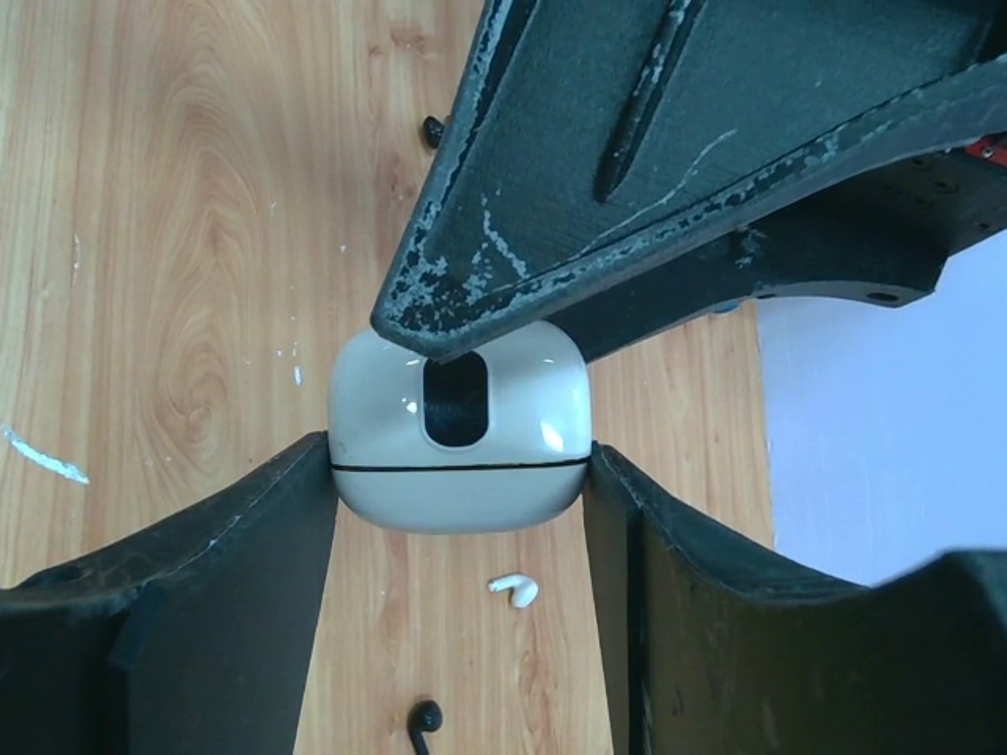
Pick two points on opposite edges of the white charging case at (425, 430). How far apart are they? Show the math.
Actual size: about 5.1 cm
Endpoints: (328, 435), (591, 423)
Size in pixels = sqrt((591 - 328)^2 + (435 - 423)^2) = 263 px
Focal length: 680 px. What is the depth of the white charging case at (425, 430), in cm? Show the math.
Depth = focal length * actual size / size in pixels = 680 * 5.1 / 263 = 13.2 cm
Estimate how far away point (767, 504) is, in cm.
63.7
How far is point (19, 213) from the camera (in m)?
0.24
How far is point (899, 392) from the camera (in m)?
0.57
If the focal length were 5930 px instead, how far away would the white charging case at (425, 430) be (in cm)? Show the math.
Depth = focal length * actual size / size in pixels = 5930 * 5.1 / 263 = 115.0 cm
